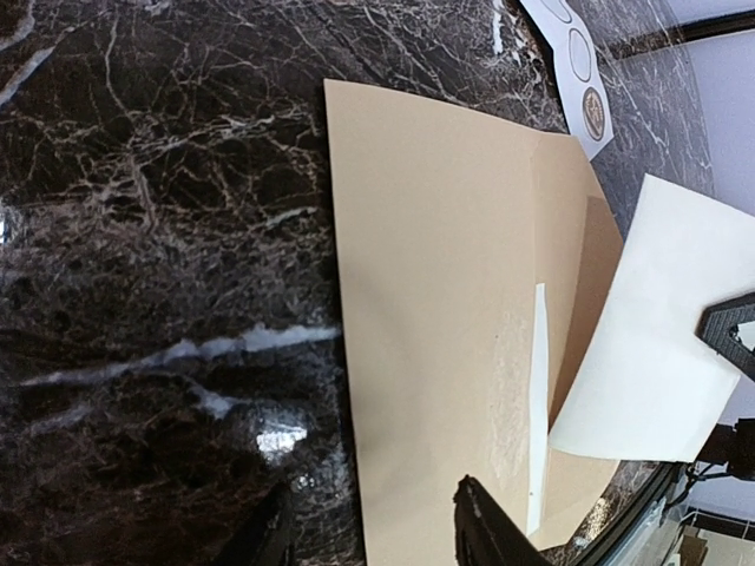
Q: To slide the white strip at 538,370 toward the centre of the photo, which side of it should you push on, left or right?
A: right
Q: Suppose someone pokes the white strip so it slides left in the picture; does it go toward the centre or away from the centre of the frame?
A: toward the centre
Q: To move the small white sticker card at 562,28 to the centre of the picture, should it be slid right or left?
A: left
